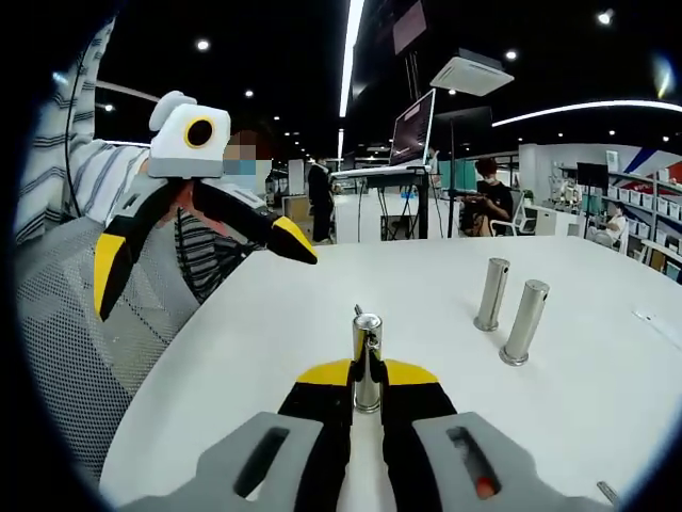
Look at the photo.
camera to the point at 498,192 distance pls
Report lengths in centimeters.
180.5 centimeters.

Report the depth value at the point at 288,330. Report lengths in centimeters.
19.6 centimeters.

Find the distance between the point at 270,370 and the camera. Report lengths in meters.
0.144 meters.

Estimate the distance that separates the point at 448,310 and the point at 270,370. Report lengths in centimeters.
17.8 centimeters.

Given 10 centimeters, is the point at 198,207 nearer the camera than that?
No.

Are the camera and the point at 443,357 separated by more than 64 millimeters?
Yes.

